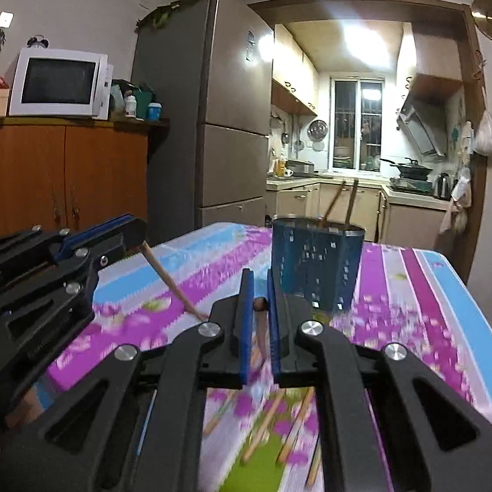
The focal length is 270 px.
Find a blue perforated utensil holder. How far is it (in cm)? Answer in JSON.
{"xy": [316, 259], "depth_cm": 39.8}
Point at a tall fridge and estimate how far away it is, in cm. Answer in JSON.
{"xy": [207, 71], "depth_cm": 99.6}
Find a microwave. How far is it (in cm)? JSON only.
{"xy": [53, 81], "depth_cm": 61.6}
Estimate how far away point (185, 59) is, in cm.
105.4
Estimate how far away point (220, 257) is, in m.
0.64
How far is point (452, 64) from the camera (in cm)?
128.8
